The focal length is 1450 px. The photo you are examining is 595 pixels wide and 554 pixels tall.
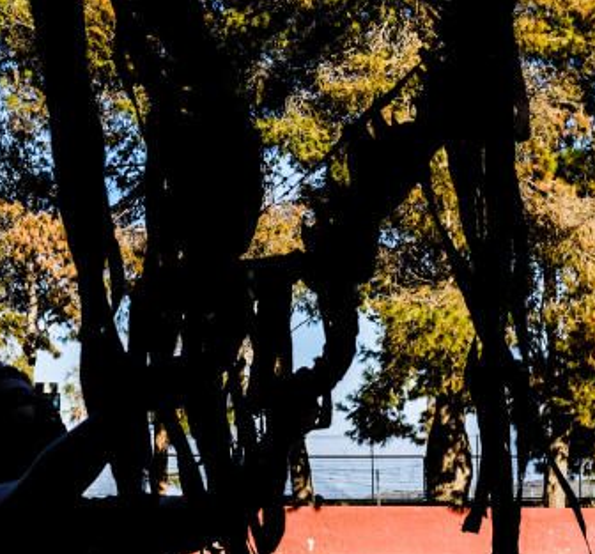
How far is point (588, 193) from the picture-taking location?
25.7 m

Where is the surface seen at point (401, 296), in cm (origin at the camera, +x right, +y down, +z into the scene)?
(170, 32, 2380)

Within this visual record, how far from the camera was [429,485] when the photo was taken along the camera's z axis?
94.6 ft

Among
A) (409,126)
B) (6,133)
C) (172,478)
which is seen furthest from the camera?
(6,133)

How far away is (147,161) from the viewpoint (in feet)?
4.55

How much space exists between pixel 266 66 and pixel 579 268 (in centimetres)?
632

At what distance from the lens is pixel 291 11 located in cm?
2402

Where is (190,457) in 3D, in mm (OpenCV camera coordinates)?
(-110, 186, 1528)

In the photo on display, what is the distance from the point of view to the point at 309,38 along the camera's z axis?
80.5 ft

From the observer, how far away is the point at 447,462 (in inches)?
1114

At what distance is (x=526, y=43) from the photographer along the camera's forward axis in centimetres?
2261

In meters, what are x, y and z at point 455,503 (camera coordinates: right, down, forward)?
(2.82, 4.02, 25.98)

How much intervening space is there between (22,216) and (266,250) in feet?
22.5

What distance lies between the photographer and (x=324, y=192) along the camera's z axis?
1463mm

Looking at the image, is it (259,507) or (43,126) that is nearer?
(259,507)

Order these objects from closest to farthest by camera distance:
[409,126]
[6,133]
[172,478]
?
[409,126]
[172,478]
[6,133]

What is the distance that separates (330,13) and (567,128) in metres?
4.48

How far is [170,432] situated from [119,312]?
0.79 feet

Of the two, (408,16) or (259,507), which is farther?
(408,16)

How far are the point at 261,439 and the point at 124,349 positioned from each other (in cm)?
17

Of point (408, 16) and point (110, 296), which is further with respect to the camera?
point (408, 16)

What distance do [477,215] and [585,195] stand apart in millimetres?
24909

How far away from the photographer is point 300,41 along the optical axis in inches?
969
